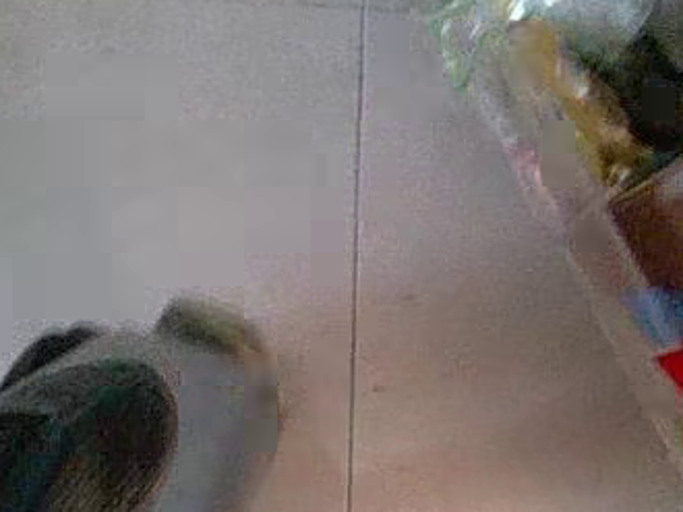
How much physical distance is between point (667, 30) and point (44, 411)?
361mm

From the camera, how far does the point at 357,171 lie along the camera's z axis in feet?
2.077

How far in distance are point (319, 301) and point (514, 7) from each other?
0.898ft

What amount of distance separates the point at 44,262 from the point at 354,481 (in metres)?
0.277

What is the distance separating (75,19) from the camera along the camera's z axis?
0.639 metres

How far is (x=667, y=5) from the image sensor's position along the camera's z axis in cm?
37.1

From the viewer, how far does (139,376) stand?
94 mm

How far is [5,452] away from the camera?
0.070 m

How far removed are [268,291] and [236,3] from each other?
8.41 inches

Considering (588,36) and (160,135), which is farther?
(160,135)

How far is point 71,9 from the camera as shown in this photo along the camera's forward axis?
63.9cm

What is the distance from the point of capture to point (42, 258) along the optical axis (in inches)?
24.24

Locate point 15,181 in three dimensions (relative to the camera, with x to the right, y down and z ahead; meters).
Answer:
(-0.233, -0.052, 0.621)

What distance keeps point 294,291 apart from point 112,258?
0.133 m

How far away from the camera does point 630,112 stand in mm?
393

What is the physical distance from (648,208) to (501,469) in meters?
0.326

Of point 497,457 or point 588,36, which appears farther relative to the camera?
point 497,457

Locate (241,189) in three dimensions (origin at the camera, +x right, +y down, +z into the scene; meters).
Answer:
(-0.073, -0.047, 0.629)

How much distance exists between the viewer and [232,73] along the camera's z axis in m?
0.639

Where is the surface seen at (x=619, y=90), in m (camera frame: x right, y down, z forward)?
(0.131, -0.077, 0.397)
